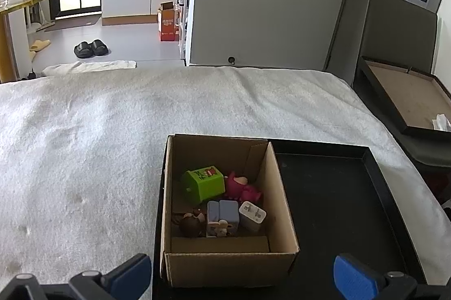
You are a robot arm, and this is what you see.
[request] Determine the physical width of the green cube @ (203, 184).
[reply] 5.8 cm
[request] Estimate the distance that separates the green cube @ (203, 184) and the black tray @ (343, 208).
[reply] 23.9 cm
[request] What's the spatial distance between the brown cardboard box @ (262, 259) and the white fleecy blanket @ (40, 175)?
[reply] 40.2 cm
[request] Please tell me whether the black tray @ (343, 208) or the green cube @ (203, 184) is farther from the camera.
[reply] the black tray
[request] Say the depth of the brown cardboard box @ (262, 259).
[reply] 30.7 cm
